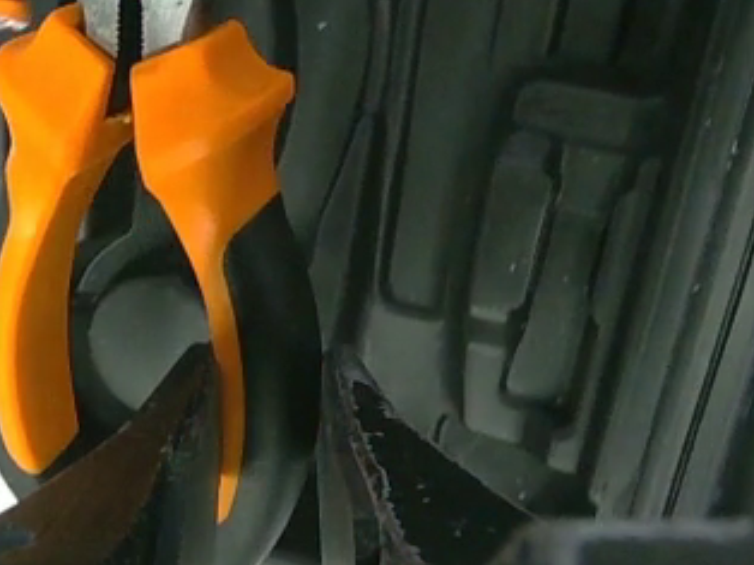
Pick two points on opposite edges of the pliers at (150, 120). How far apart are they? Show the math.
Actual size ~ 3.7 cm
Endpoints: (6, 120), (279, 120)
Apparent size = 279 - 6 = 273 px
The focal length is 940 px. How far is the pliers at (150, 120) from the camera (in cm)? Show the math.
Depth = focal length * actual size / apparent size = 940 * 3.7 / 273 = 12.7 cm
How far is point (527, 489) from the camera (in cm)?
20.9
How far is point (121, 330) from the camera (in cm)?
22.3
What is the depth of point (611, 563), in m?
0.033
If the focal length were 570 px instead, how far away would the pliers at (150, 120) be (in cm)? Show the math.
Depth = focal length * actual size / apparent size = 570 * 3.7 / 273 = 7.7 cm
